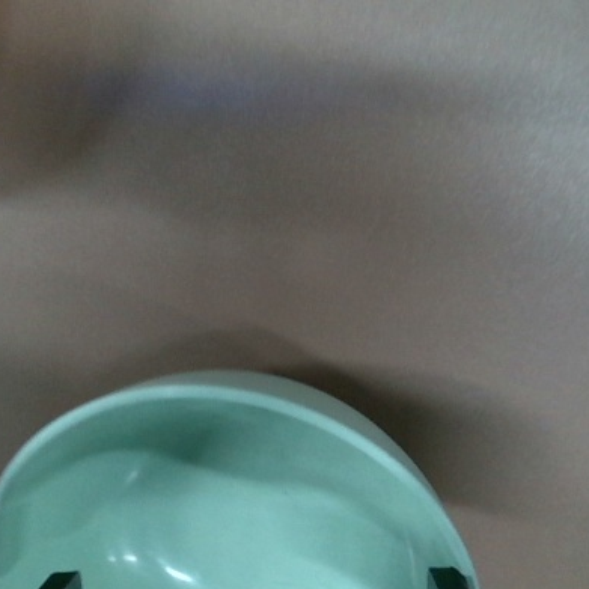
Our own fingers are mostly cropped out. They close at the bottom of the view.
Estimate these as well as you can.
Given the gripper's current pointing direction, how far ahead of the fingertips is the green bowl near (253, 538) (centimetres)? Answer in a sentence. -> The fingertips would draw even with the green bowl near (253, 538) after a forward move of 3.8 centimetres.
